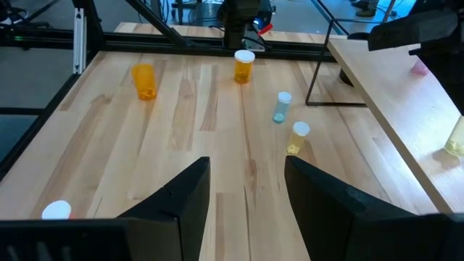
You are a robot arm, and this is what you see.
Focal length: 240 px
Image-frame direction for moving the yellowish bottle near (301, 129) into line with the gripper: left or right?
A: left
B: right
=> A: left
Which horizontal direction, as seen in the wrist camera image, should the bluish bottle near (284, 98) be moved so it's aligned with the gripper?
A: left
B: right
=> A: left
